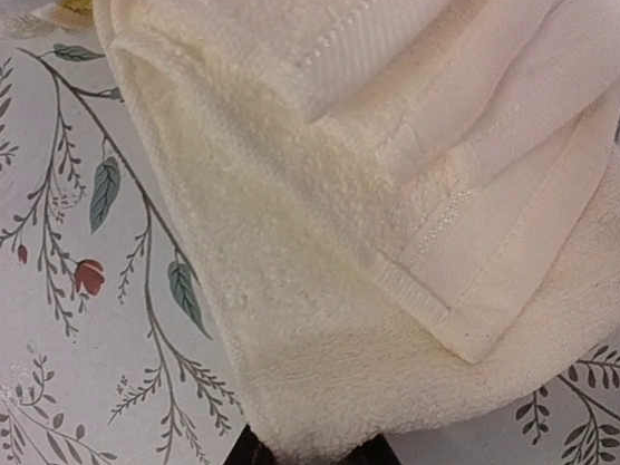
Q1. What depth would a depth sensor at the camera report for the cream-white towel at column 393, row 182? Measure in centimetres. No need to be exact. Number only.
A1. 8

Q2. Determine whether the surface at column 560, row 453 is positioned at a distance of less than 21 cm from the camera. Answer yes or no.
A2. yes

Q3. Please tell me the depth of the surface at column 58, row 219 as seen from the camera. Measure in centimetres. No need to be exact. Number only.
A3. 10

